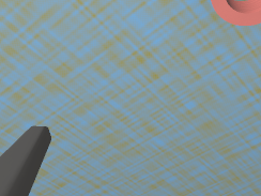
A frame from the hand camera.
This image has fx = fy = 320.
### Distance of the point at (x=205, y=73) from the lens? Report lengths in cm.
About 24.8cm.

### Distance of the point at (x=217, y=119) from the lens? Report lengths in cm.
About 28.0cm.

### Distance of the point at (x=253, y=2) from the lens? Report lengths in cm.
About 19.8cm.

